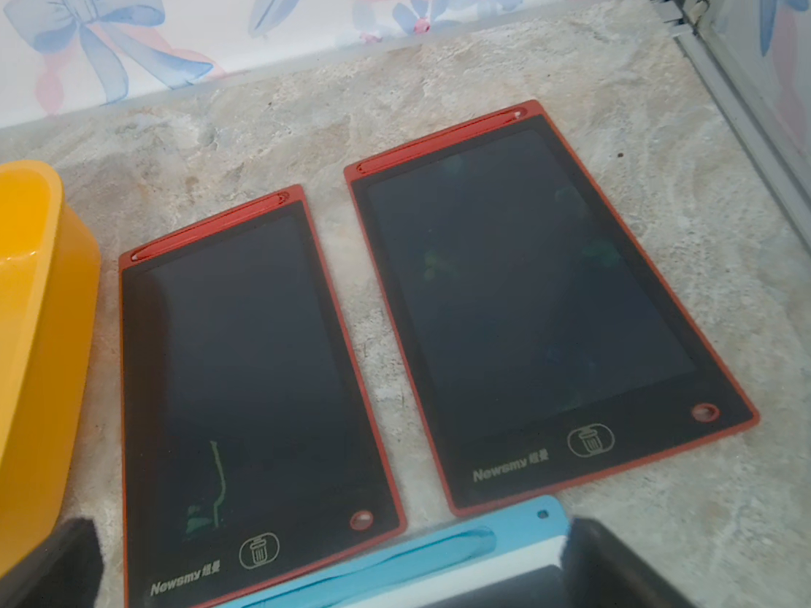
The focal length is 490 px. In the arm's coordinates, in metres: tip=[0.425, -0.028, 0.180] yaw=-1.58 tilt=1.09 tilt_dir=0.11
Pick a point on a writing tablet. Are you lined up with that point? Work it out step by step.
Writing tablet: at (258, 480)
Going straight down, the gripper lands at: (415, 600)
Offset right in the picture ≈ -0.078 m
Offset up in the picture ≈ 0.050 m
Picture right, in the arm's axes = (cos(yaw), sin(yaw)) = (cos(-1.58), sin(-1.58)) = (-0.009, -1.000)
Picture up, in the arm's axes = (-sin(yaw), cos(yaw)) = (1.000, -0.009)
Move = offset right × picture right + offset up × picture up = -0.078 × (-0.009, -1.000) + 0.050 × (1.000, -0.009) = (0.051, 0.078) m
Target = tip + move = (0.425, -0.028) + (0.051, 0.078) = (0.476, 0.050) m
Length of the move = √(0.051² + 0.078²) = 0.093 m
Lined up (within 0.02 m)? 0.093 ≥ 0.02, so no
